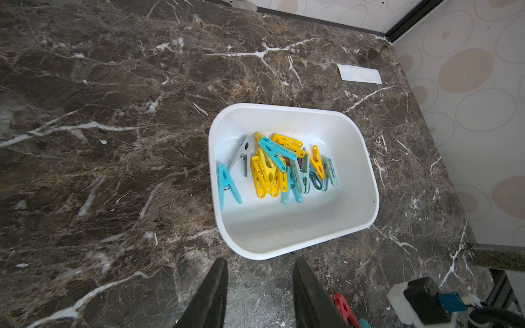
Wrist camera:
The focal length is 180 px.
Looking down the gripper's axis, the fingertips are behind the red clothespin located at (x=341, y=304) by 8.8 centimetres.
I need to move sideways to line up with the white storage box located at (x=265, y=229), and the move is 0.8 centimetres right.
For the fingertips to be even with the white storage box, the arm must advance 12.7 centimetres.
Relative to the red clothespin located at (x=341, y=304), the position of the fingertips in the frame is higher.
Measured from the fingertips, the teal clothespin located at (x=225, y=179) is 15.3 centimetres away.
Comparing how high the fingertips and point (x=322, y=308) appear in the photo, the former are higher.
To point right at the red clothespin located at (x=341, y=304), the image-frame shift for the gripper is down.
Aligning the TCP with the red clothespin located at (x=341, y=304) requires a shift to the right.
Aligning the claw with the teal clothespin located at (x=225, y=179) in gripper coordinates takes 4.5 centimetres left and 3.6 centimetres down.
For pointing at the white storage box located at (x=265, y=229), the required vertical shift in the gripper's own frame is down.
